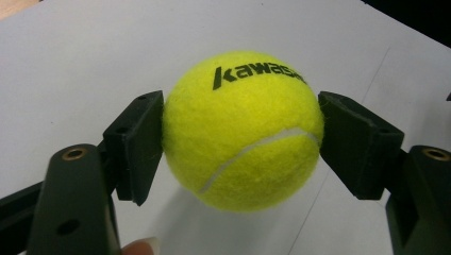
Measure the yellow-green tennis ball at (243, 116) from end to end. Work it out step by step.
Physical size ≈ 5.4 cm
Endpoints: (243, 51), (243, 210)
Size in pixels = 210 − 51 = 159 px
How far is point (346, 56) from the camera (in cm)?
25.4
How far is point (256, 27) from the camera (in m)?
0.250
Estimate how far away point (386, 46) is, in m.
0.274
